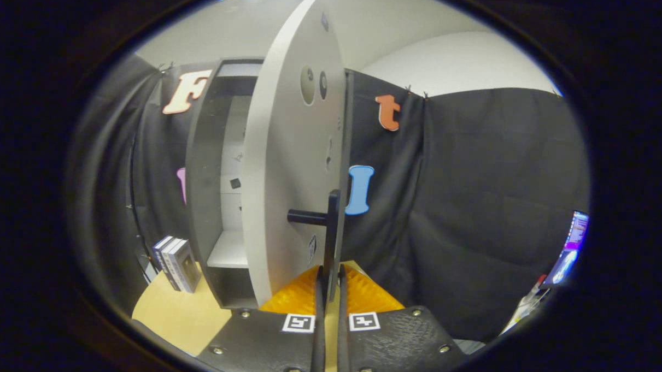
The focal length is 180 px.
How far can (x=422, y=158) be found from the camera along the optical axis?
3.807 ft

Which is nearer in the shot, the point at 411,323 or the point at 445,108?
the point at 411,323

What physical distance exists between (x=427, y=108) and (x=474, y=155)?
567 mm

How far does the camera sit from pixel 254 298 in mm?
440

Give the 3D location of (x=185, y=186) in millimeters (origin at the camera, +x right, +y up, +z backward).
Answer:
(-335, 6, -314)

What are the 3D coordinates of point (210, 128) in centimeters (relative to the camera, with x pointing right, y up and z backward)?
(-35.7, 20.3, -42.0)

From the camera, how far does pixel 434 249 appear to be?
995 millimetres

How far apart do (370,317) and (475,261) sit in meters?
1.12

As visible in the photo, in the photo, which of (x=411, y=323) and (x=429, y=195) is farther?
(x=429, y=195)

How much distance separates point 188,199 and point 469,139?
1292mm

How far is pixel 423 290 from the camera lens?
1.00 meters

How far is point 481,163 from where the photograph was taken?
28.91 inches

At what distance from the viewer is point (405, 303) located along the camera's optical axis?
3.666 ft

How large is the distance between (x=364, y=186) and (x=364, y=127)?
0.42 meters

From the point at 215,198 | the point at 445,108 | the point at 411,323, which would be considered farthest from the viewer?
the point at 445,108

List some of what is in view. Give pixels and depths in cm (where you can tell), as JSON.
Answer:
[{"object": "lit screen", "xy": [569, 250]}, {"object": "grey cabinet", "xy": [203, 173], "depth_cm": 40.8}, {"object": "pale shelf", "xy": [228, 250], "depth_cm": 43.7}, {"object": "black bar handle", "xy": [332, 234]}, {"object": "wooden tabletop", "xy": [170, 316]}]

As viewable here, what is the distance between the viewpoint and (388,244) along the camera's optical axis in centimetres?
122.3

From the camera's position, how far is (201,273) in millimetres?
618
